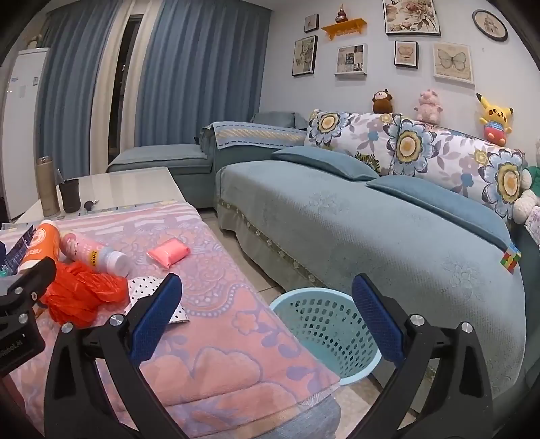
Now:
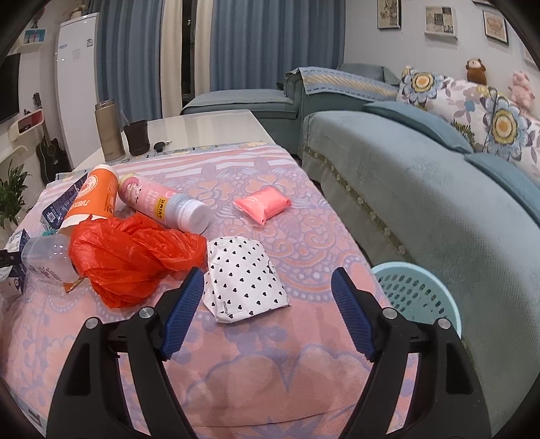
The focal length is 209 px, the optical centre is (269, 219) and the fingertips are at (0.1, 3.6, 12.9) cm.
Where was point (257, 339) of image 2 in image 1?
[167, 345]
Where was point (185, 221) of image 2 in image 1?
[112, 267]
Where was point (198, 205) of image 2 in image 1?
[120, 255]
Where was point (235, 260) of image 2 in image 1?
[147, 292]
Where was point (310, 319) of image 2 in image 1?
[204, 329]
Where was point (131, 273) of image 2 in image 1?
[77, 301]
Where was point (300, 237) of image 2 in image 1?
[196, 275]
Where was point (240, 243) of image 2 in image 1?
[151, 281]
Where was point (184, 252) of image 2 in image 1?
[112, 288]
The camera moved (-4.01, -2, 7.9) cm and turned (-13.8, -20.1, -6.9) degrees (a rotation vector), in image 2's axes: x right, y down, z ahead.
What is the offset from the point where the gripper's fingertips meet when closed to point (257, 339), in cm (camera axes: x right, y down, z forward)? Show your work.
Match in image 1: (167, 345)
Lens distortion: too large to triangulate
Estimated depth ≈ 14.3 cm
Right of the camera ≈ -1.0 cm
Down from the camera ≈ 9.4 cm
From the fingertips = (right, down, depth) − fingertips = (-1.0, 9.4, 14.3) − (0.1, 3.6, 12.9) = (-1.1, 5.8, 1.4) cm
Between the fingers? no
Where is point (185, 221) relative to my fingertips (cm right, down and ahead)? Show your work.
Match in image 1: (112, 267)
Lens distortion: too large to triangulate
Estimated depth ≈ 21.3 cm
Right of the camera ≈ -9.1 cm
Down from the camera ≈ 0.2 cm
From the fingertips = (right, down, depth) − fingertips = (-9.1, 0.2, 21.3) − (0.1, 3.6, 12.9) = (-9.2, -3.4, 8.4) cm
Between the fingers? no
